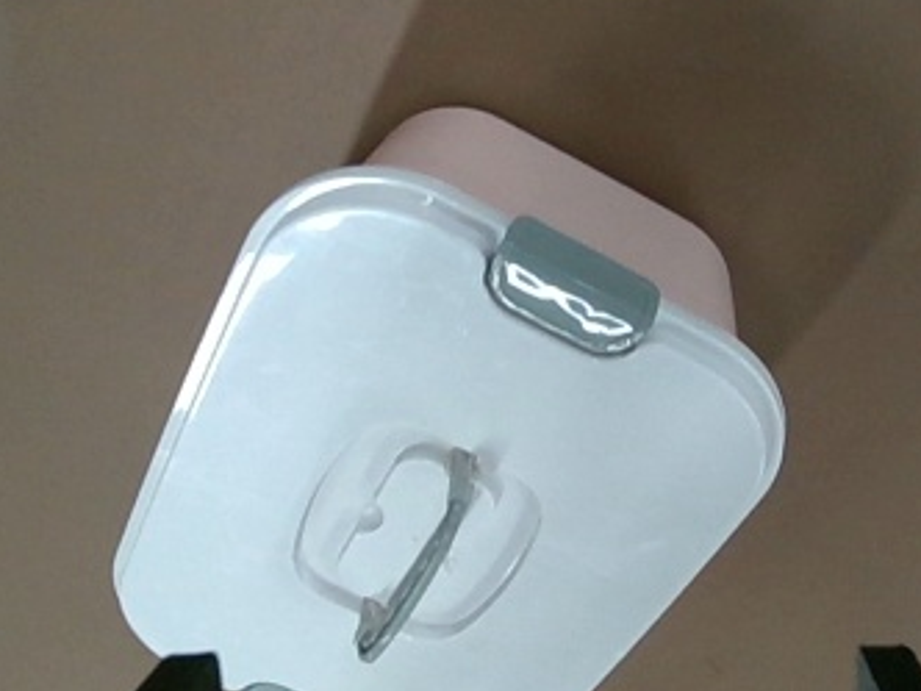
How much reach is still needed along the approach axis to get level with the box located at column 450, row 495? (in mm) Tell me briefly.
Around 294 mm forward.
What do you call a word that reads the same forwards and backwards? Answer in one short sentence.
It is called a palindrome.
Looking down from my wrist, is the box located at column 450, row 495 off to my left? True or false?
True
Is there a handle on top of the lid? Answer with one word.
Yes
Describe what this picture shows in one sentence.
A pale pink container with a white lid, a grey latch and a grey handle sits on a plain brown surface, with two dark gripper fingertips at the bottom edge.
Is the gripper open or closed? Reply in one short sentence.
The gripper is open, with its two dark fingertips far apart.
